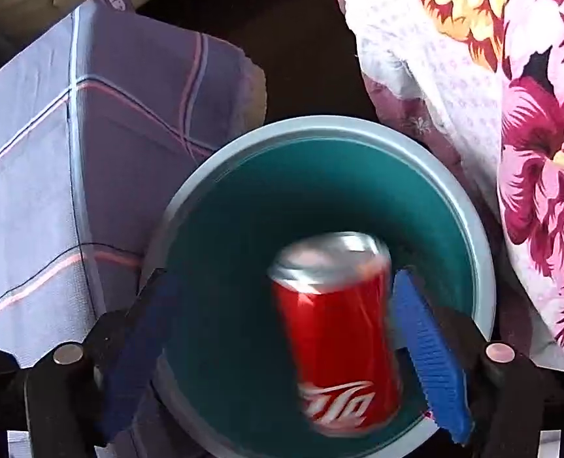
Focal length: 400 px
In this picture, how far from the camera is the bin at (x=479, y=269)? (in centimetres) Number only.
19.8
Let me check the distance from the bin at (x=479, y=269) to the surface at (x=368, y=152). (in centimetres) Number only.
11.0
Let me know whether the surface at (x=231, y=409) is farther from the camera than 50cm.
No
